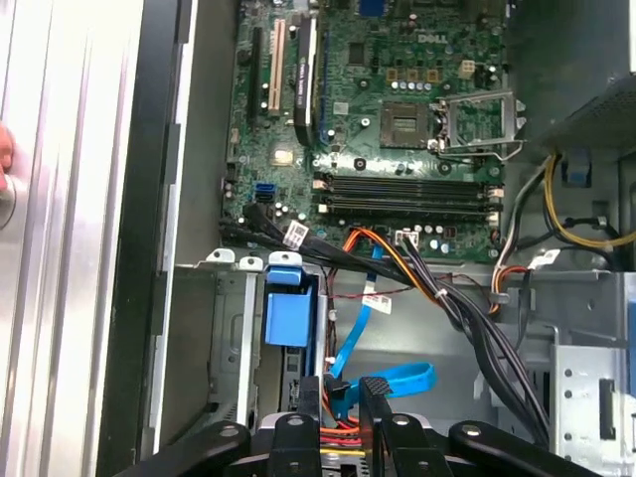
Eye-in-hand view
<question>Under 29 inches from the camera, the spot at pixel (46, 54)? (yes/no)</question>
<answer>Yes.</answer>
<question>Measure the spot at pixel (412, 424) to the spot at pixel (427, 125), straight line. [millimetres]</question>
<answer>Looks like 296 millimetres.</answer>
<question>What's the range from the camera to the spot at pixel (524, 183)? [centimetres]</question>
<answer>Approximately 35.0 centimetres.</answer>
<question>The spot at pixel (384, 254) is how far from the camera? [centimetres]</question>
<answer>The depth is 30.6 centimetres.</answer>
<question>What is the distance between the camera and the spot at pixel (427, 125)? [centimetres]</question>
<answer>Somewhere near 35.1 centimetres.</answer>
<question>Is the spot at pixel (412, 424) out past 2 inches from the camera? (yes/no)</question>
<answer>Yes.</answer>
